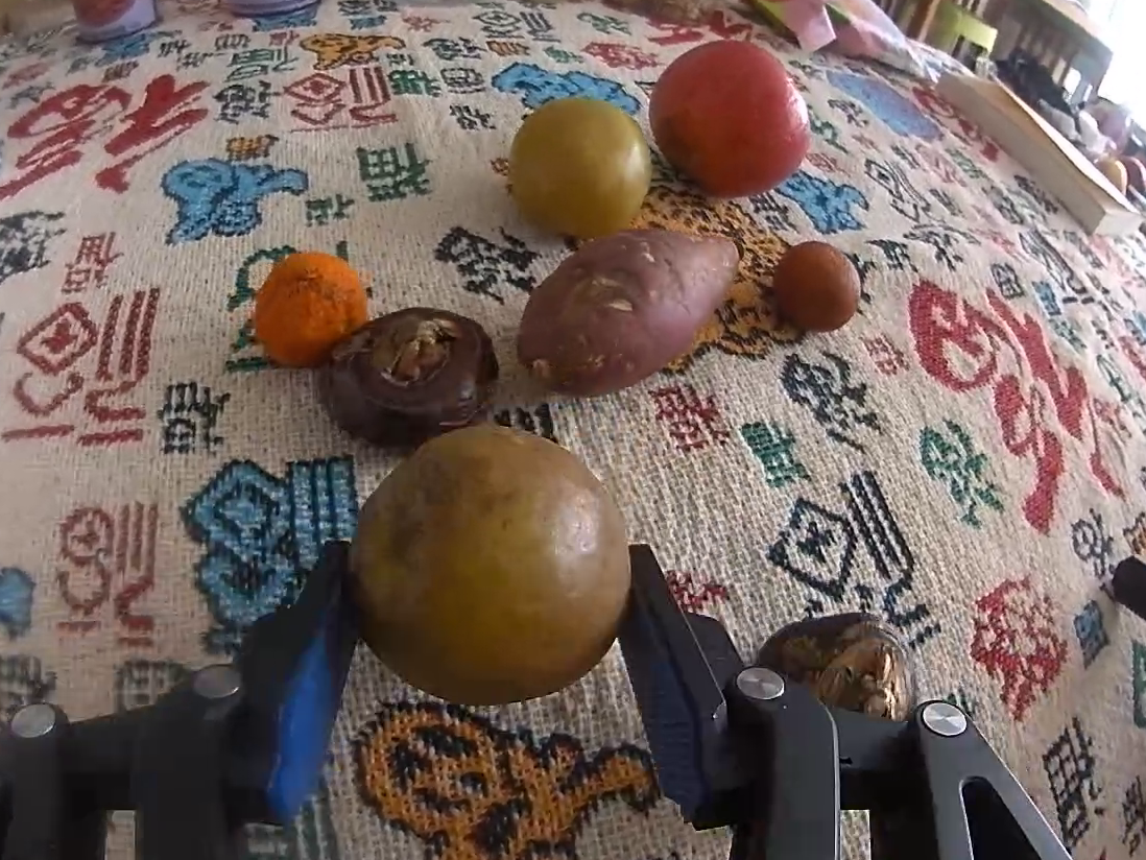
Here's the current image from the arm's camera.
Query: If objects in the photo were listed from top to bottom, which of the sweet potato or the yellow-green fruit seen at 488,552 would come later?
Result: the yellow-green fruit
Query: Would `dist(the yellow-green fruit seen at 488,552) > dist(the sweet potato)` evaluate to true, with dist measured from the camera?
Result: no
